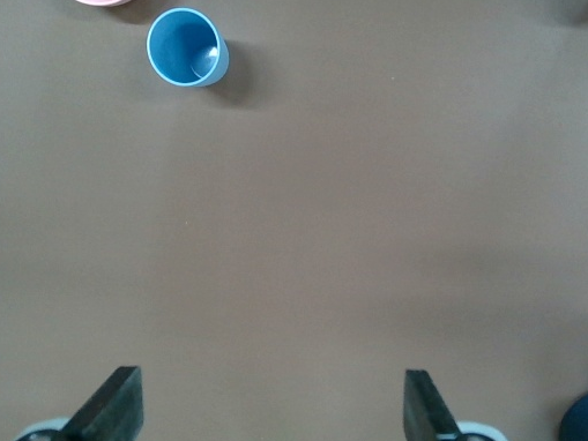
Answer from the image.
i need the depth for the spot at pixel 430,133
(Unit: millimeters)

580

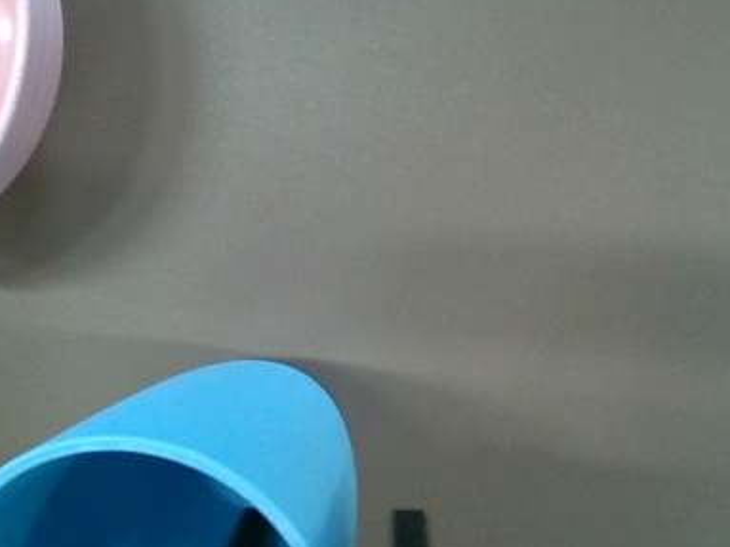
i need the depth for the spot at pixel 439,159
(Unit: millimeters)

224

